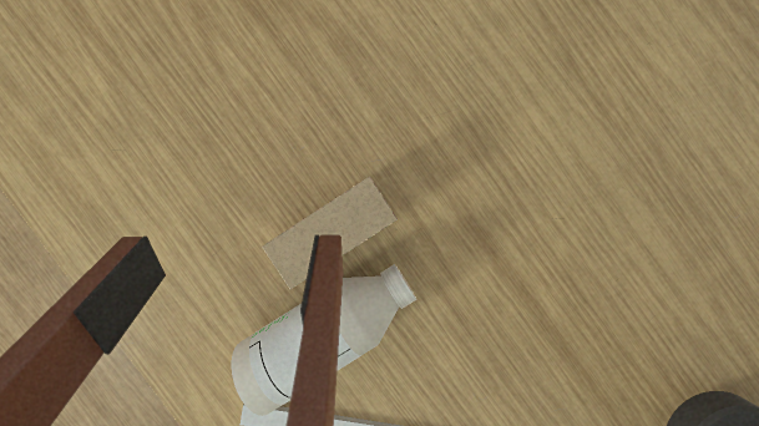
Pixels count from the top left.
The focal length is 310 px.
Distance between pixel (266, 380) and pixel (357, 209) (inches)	5.1
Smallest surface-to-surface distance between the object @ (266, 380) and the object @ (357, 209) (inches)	0.7
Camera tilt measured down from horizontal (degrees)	83
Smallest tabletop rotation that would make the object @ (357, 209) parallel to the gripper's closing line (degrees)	33
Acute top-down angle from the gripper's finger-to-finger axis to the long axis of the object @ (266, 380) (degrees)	32
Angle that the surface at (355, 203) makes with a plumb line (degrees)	90
